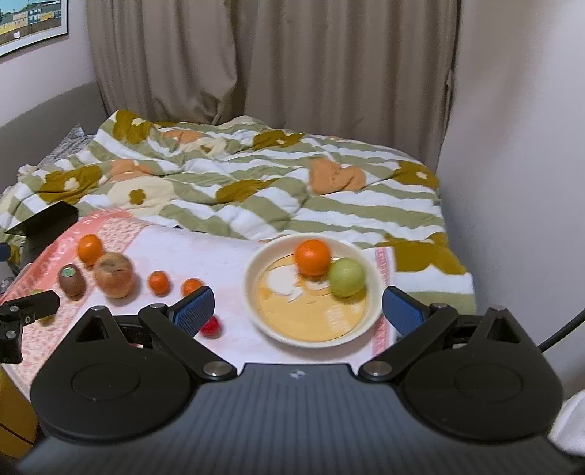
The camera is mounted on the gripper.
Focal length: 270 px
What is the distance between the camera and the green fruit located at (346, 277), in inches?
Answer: 14.3 in
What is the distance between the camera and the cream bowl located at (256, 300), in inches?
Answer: 14.6 in
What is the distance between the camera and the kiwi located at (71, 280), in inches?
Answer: 13.0 in
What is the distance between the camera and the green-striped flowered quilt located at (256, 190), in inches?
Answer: 34.6 in
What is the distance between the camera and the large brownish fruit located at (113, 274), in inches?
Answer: 12.9 in
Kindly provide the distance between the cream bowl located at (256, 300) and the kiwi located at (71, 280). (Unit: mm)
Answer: 319 mm
